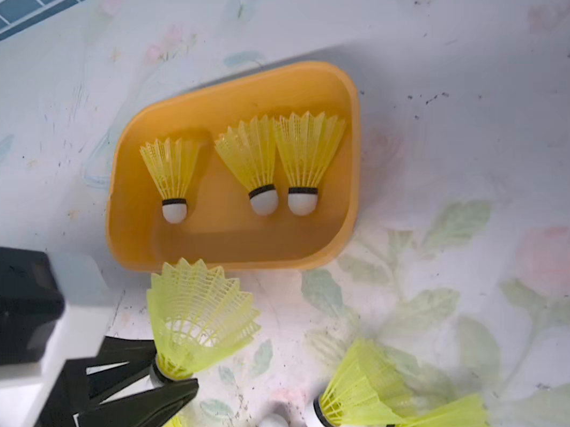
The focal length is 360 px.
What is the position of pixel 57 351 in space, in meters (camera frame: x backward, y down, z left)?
(-0.118, 0.048, 0.086)

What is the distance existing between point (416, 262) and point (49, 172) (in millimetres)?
494

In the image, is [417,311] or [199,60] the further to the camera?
[199,60]

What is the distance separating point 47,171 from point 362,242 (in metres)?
0.45

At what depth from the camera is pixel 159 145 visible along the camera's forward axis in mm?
375

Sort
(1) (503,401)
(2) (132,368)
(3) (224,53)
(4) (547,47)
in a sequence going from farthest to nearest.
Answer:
(3) (224,53)
(4) (547,47)
(1) (503,401)
(2) (132,368)

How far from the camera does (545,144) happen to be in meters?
0.33

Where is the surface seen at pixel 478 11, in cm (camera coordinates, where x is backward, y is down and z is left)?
(-37.8, -15.7, -15.7)

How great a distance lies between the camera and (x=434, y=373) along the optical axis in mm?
294

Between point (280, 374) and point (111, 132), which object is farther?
point (111, 132)

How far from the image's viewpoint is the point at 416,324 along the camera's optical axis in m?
0.31

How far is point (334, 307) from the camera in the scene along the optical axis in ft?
1.08

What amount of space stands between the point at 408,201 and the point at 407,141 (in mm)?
52

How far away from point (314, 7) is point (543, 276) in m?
0.32

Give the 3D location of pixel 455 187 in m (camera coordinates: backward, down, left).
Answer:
(-0.334, -0.016, -0.132)

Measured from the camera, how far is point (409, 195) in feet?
1.12

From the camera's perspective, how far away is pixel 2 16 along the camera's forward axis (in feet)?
1.99

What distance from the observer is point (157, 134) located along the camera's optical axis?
39.7cm

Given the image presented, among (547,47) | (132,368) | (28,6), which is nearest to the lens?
(132,368)

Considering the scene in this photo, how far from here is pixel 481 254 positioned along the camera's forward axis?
0.31 meters

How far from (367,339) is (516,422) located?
10.6cm

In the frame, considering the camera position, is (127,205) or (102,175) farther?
(102,175)

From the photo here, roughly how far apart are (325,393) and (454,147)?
217mm
